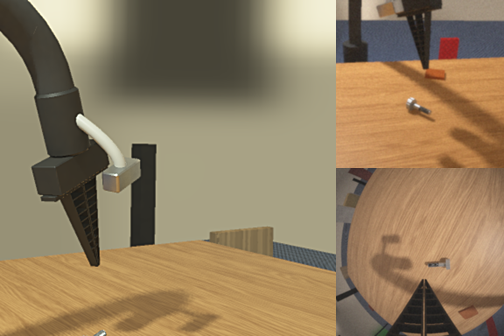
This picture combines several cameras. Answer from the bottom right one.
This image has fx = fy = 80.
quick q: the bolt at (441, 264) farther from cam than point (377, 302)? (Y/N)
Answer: N
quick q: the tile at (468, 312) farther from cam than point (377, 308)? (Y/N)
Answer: N
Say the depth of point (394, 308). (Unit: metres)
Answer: It's 0.339 metres away.
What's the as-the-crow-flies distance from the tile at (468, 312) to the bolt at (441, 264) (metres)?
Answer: About 0.218 metres, straight-line.
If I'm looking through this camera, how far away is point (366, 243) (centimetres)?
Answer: Roughly 35.1 centimetres.
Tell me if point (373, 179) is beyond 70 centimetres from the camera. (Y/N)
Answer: N
